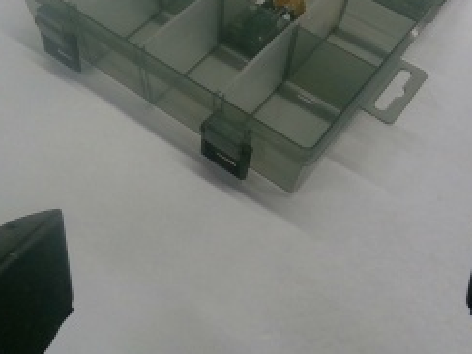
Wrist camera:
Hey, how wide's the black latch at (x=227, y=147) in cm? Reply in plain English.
The black latch at (x=227, y=147): about 2.8 cm.
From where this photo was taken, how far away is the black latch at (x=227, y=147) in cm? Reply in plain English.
The depth is 19.5 cm.
